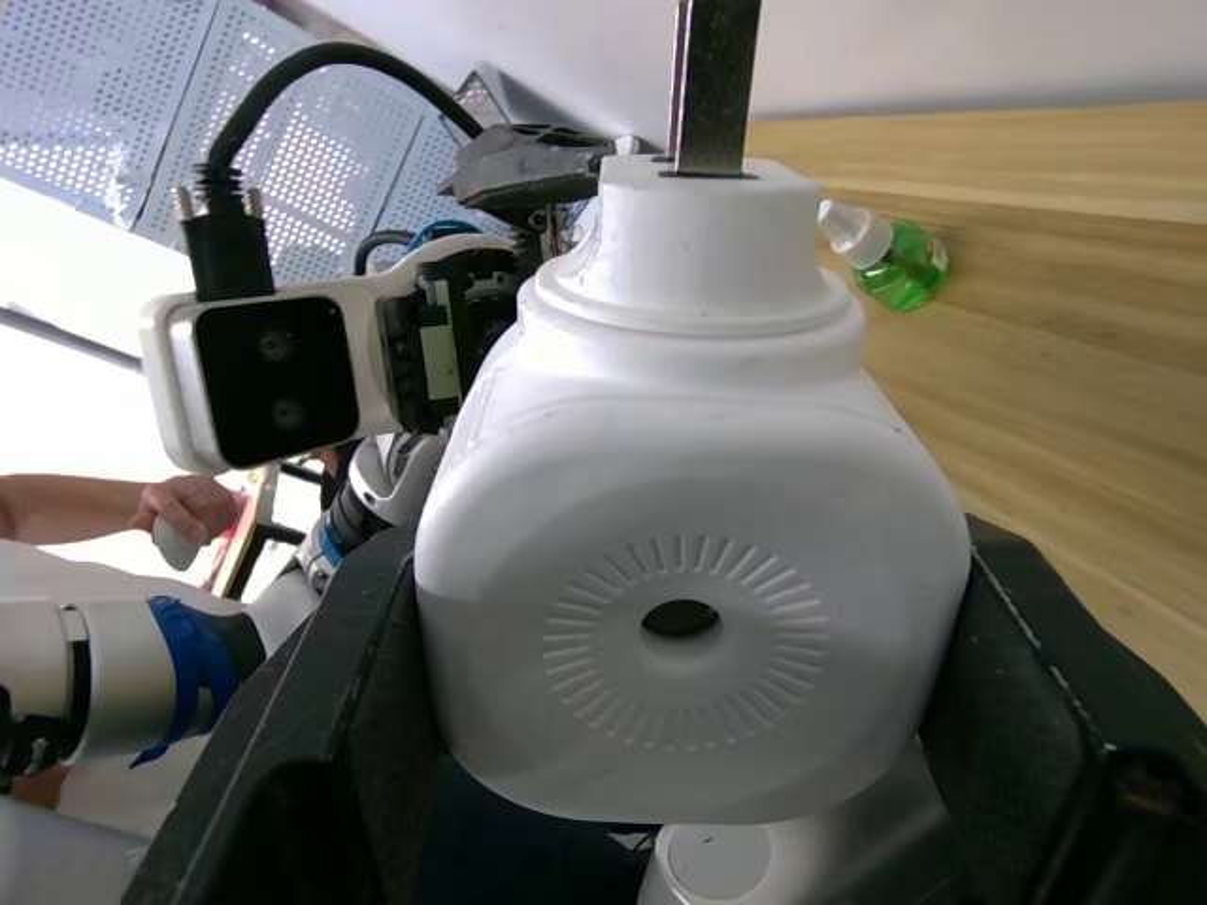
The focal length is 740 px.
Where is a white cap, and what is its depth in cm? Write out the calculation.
Location: (860, 236)
Edge pixels: (840, 253), (863, 210)
Size in pixels = √((863 - 840)² + (253 - 210)²) = 49 px
Real size ≈ 2.4 cm
Depth = focal length × real size / size in pixels = 740 × 2.4 / 49 = 36.2 cm
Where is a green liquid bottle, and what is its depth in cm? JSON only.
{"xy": [898, 263], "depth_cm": 38.3}
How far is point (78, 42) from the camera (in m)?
1.086
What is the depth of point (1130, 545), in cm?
27.9
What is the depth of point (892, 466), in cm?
6.8
